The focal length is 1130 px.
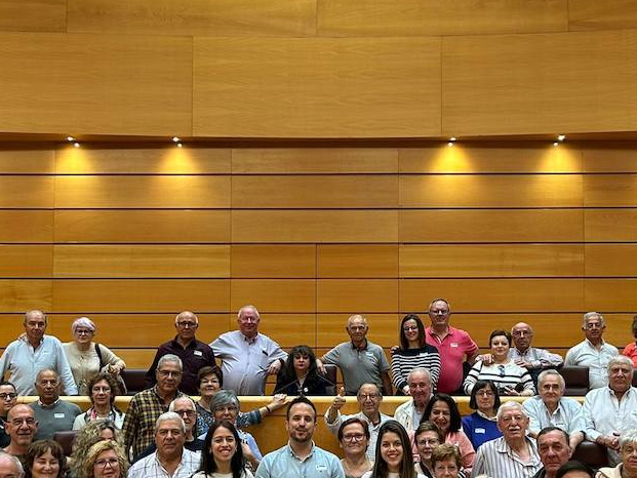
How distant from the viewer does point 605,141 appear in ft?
33.6

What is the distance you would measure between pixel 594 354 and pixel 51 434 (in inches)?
145

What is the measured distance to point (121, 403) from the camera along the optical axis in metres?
6.57

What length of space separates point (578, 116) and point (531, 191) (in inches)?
31.1

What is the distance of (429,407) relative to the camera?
5.86 m

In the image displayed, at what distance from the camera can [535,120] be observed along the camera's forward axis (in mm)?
10027

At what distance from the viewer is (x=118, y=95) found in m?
10.1

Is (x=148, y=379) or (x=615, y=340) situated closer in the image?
(x=148, y=379)

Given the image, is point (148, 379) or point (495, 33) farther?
point (495, 33)

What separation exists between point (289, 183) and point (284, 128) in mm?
501

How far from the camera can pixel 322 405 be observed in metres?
6.90

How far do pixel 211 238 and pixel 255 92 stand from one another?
1.36 m

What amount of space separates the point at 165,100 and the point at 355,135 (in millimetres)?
1715

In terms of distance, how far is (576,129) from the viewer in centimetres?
998

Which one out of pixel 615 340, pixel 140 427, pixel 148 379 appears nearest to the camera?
pixel 140 427

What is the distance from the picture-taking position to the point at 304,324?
10215 millimetres

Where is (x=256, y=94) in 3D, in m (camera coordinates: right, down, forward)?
(-0.55, -1.28, 10.18)

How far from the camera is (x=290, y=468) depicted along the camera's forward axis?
4.96m

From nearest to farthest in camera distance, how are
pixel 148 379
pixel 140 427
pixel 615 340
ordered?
pixel 140 427 → pixel 148 379 → pixel 615 340

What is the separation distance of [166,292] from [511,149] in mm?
3381

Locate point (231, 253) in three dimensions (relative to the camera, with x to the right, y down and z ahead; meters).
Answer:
(-0.79, 0.14, 10.28)

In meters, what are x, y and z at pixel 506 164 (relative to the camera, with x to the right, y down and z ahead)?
(1.70, -0.67, 10.31)

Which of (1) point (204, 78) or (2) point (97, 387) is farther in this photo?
(1) point (204, 78)
